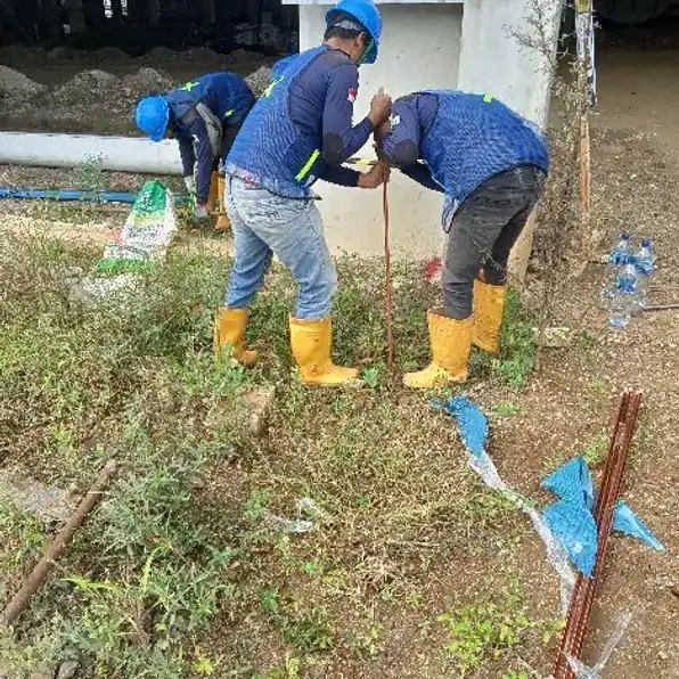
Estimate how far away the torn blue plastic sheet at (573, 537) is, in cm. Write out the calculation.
Edge pixels: (548, 506), (591, 574)
Actual size ≈ 30.7 cm
Size in pixels = √((591 − 548)² + (574 − 506)²) = 80 px
Focal length ≈ 810 px
Depth = focal length × actual size / size in pixels = 810 × 30.7 / 80 = 310.8 cm
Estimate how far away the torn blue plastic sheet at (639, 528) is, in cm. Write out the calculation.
Edge pixels: (618, 502), (662, 551)
Actual size ≈ 25.8 cm
Size in pixels = √((662 − 618)² + (551 − 502)²) = 66 px
Depth = focal length × actual size / size in pixels = 810 × 25.8 / 66 = 316.6 cm
